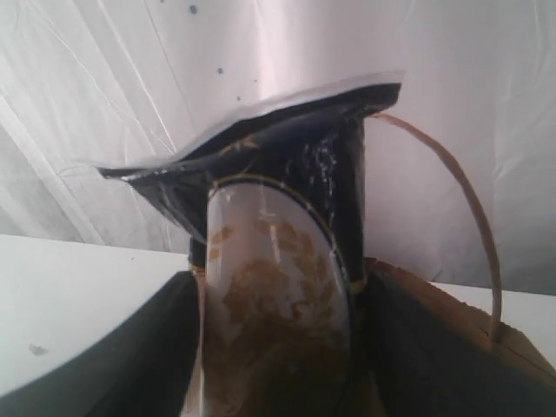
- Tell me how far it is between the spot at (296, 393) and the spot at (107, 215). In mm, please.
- 890 mm
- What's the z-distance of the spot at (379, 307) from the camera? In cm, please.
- 9.6 cm
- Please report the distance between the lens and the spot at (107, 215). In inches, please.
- 35.9 in
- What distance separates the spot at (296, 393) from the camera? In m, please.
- 0.100 m
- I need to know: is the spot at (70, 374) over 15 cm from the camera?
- no
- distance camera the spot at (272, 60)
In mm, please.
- 493 mm
